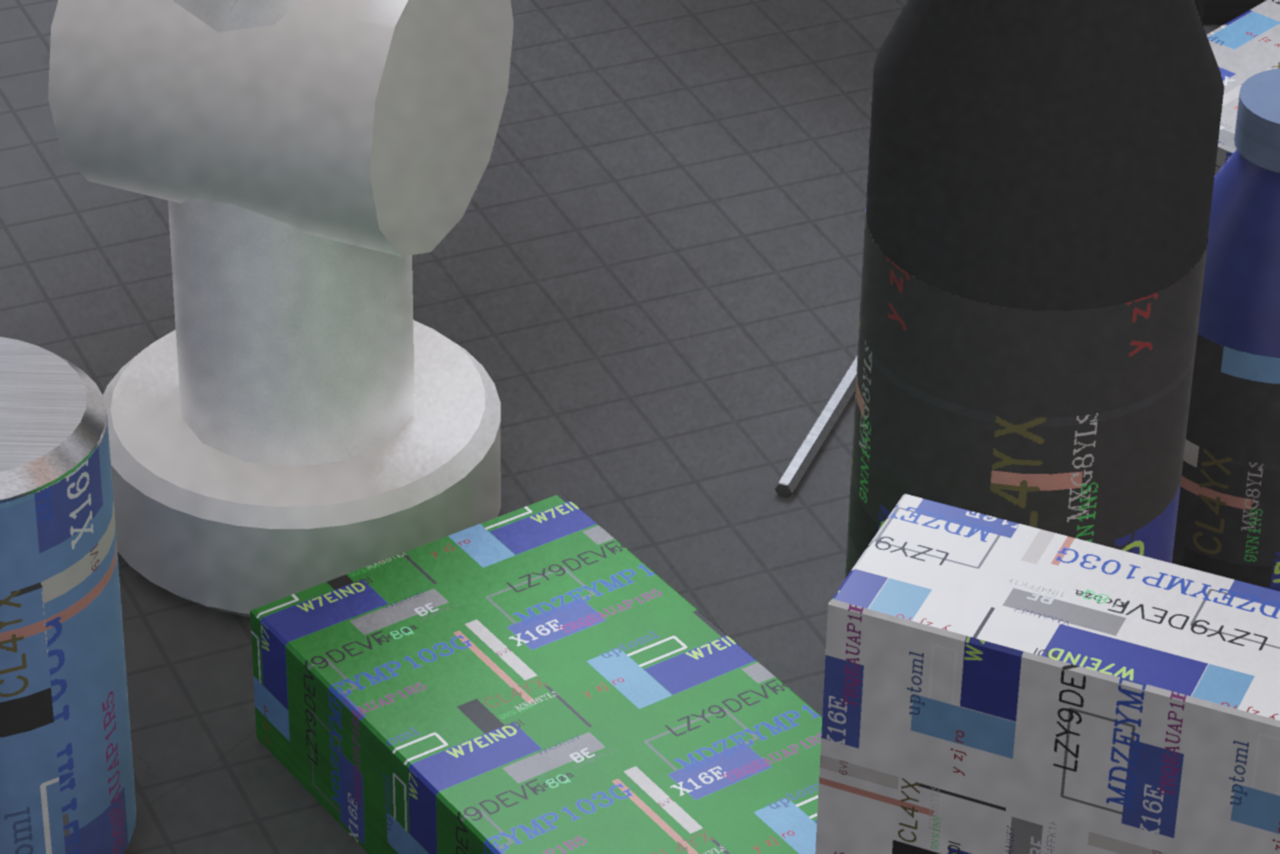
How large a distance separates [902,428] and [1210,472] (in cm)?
13.1

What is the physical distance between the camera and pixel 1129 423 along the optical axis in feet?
2.812

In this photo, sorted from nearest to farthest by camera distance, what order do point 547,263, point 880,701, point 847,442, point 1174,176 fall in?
point 880,701, point 1174,176, point 847,442, point 547,263

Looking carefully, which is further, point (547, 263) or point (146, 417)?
point (547, 263)

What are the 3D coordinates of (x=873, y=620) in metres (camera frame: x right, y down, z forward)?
(0.042, 0.035, 0.702)

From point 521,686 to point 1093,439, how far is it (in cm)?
14.7

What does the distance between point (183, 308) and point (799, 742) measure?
8.01 inches

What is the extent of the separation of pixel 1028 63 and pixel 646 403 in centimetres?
28.3

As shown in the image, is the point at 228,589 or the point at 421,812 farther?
the point at 228,589

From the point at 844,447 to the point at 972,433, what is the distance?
203 millimetres

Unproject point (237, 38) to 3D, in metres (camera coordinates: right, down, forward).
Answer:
(-0.095, -0.091, 0.916)

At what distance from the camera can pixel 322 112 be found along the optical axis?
91.0 cm

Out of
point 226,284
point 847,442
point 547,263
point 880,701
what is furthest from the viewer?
point 547,263

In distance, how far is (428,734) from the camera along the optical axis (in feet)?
2.909

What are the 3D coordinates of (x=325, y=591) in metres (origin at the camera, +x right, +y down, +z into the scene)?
(-0.075, 0.039, 0.932)

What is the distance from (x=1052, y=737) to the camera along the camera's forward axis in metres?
0.699

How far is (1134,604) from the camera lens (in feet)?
2.313

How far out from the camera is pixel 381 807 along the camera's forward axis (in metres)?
0.897

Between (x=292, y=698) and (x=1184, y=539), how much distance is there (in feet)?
0.758

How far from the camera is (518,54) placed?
1.241m

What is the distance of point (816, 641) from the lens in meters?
0.985

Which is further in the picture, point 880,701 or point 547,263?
point 547,263

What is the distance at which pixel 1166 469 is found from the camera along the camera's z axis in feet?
2.875
